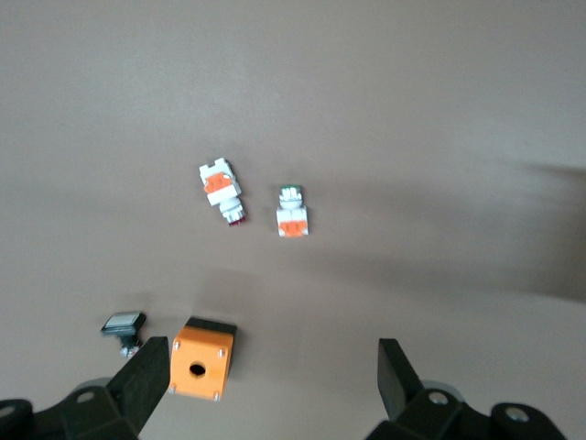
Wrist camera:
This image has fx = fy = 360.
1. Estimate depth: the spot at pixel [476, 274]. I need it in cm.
About 48.0 centimeters.
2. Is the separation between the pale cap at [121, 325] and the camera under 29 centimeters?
No.
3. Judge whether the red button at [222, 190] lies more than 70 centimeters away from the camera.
No.
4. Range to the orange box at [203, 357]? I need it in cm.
About 45.2 centimeters.
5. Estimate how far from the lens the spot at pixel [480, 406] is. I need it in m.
About 0.523 meters.
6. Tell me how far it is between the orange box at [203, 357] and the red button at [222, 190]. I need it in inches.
About 8.4 inches.
